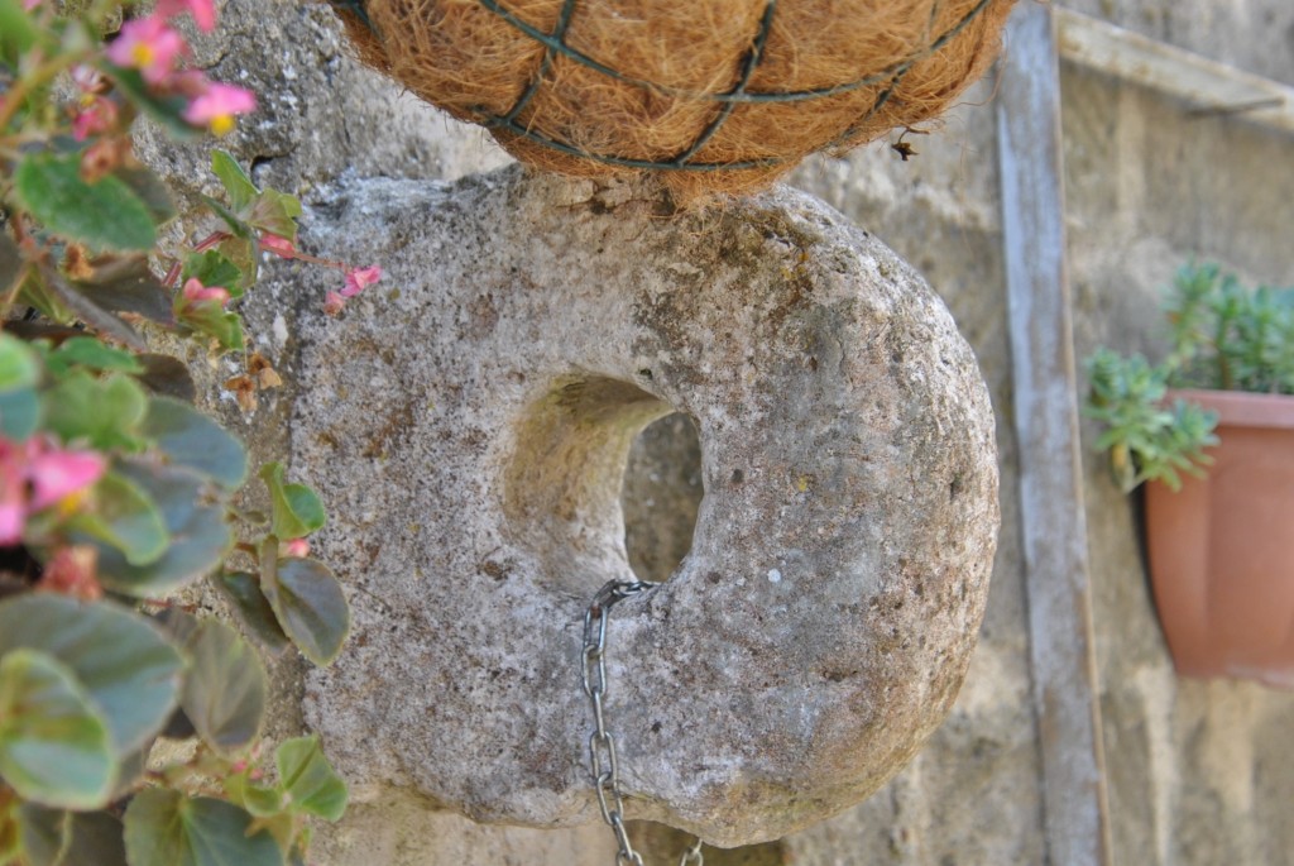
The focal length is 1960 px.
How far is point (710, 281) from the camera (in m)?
0.96
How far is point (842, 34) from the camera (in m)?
0.77
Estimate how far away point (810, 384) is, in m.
0.93
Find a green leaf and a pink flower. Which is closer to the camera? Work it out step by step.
Green leaf: at (84, 205), depth ~ 67.8 cm
Pink flower: at (60, 474), depth ~ 59.6 cm
Comparison: 59.6 < 67.8
Answer: pink flower
